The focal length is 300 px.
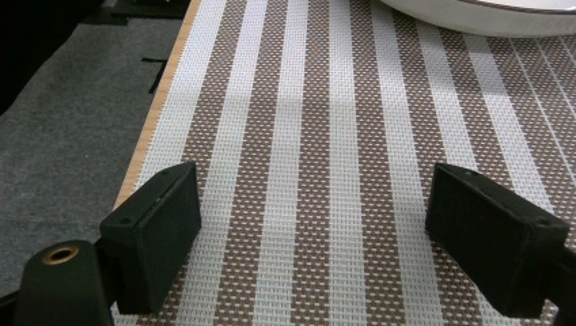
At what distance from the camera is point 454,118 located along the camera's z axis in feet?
0.40

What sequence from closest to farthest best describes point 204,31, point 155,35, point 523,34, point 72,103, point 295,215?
point 295,215
point 523,34
point 204,31
point 72,103
point 155,35

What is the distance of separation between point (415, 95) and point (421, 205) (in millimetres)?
52

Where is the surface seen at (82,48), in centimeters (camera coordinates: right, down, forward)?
(-76.7, -42.9, 108.8)

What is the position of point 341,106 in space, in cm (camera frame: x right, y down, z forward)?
(2.3, -2.4, 12.6)

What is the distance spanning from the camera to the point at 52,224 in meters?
0.76

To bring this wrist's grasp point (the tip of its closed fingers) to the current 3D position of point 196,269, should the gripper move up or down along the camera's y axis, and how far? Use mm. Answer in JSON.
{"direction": "down", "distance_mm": 26}

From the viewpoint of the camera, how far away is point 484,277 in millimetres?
68

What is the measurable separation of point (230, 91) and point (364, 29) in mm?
78

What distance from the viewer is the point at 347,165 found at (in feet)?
0.37

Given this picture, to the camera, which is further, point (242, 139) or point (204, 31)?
point (204, 31)

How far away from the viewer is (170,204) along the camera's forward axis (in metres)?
0.07

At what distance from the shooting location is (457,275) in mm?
93

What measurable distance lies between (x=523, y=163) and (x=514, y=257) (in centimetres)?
7.1

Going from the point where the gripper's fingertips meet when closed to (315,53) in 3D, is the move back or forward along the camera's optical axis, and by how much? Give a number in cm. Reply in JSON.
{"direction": "forward", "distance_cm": 2.9}

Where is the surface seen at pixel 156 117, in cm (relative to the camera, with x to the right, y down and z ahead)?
(-5.5, -1.9, 12.3)

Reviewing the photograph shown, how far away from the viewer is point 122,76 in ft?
3.33

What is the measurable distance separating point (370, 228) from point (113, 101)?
1072 millimetres

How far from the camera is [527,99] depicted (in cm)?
12.8

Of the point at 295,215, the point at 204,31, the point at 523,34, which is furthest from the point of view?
the point at 204,31

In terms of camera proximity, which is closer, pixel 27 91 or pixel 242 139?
pixel 242 139

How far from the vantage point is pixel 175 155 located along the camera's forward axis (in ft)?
0.37

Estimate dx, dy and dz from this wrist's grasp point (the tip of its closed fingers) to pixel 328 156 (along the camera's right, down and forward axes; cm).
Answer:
(0.6, -1.0, 0.0)

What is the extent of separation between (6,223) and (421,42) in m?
1.04

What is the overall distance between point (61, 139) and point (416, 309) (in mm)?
1087

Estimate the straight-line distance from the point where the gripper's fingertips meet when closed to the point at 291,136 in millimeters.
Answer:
21
